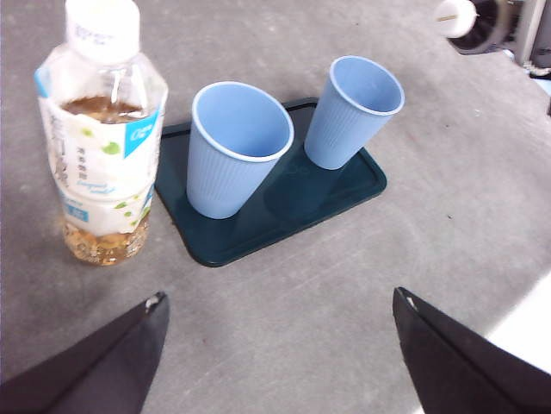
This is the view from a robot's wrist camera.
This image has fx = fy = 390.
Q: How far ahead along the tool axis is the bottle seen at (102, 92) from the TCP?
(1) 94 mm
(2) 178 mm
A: (1) 94 mm
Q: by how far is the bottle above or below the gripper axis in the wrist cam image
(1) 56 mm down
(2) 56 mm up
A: (2) 56 mm up
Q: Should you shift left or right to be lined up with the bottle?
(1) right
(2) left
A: (2) left
